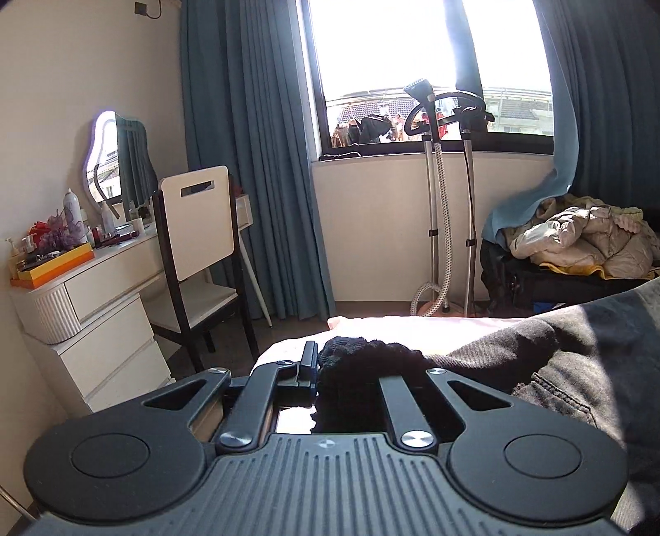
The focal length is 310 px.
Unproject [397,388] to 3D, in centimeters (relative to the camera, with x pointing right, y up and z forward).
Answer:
(2.1, -3.2, 8.3)

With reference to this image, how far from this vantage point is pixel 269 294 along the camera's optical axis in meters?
1.746

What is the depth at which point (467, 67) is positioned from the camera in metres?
1.193

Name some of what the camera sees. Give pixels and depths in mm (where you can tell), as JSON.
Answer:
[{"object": "black ribbed fabric", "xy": [363, 379], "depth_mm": 95}, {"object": "white chair", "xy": [198, 223], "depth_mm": 965}, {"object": "white dresser", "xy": [103, 289], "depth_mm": 710}, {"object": "garment steamer", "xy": [437, 186]}, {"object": "bed", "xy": [392, 324]}]

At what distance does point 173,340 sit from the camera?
103.6 cm

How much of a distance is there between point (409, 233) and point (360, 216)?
0.258 meters

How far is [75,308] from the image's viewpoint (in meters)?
0.615

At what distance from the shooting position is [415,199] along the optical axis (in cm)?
140.0

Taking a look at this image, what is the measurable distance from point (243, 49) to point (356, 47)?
1.982 feet

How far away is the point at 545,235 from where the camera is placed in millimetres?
858

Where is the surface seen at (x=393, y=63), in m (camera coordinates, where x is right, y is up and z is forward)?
(0.360, 1.128, 1.334)

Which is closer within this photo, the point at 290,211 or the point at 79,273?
the point at 79,273

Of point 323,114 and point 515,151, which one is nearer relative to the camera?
point 515,151

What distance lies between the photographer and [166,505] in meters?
0.036

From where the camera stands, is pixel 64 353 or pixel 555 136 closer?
pixel 64 353

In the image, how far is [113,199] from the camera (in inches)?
41.45

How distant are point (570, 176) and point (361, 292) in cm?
124.2

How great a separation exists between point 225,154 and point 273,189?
33.8 cm
